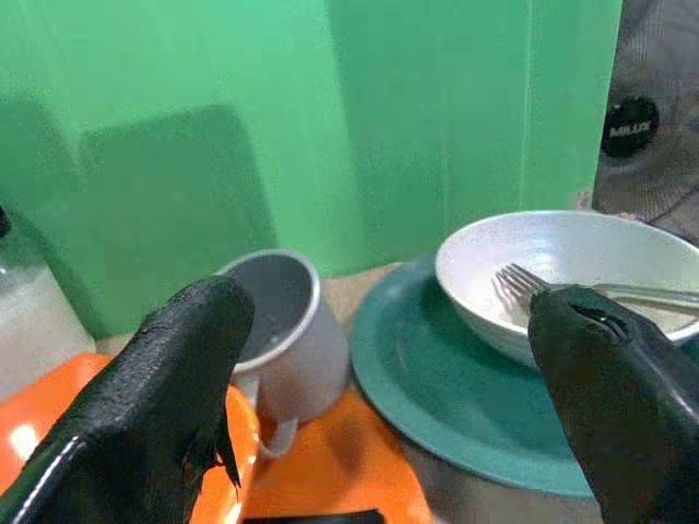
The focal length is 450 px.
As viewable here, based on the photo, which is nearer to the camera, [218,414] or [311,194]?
[218,414]

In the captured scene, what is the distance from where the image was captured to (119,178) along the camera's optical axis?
1.164ft

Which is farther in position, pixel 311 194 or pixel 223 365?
pixel 311 194

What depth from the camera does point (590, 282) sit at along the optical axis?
0.32m

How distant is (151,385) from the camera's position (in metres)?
0.06

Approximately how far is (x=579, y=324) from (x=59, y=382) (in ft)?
0.94

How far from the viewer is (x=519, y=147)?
41.6cm

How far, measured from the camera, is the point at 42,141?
0.33 metres

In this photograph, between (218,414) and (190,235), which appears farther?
(190,235)

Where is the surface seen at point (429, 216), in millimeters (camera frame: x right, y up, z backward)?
(73, 43, -428)

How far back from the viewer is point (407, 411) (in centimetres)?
25.5

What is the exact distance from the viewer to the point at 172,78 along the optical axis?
0.33 meters

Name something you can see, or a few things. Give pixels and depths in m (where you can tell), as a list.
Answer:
- white bowl (568,257): 0.332 m
- fork (529,281): 0.332 m
- metal mug (280,328)
- teal plate (436,397): 0.275 m

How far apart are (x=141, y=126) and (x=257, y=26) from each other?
116 millimetres

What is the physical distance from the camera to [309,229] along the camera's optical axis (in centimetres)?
40.9

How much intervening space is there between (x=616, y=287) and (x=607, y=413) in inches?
9.97

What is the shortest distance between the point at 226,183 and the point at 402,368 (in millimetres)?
210

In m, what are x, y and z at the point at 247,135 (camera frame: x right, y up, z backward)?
(-0.086, 0.102, -0.360)
